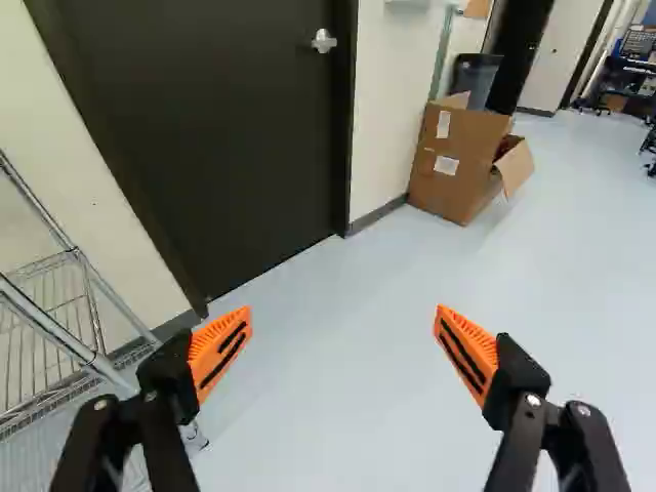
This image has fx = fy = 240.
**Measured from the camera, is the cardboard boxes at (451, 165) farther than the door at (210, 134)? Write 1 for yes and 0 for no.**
1

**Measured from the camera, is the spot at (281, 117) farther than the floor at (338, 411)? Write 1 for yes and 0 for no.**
1

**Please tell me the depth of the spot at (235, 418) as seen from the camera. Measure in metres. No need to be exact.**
Around 0.83 metres

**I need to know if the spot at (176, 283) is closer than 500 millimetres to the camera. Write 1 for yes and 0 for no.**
0

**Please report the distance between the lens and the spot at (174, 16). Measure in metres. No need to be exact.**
Around 0.68 metres

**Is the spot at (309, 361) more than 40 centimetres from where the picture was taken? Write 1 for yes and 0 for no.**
1

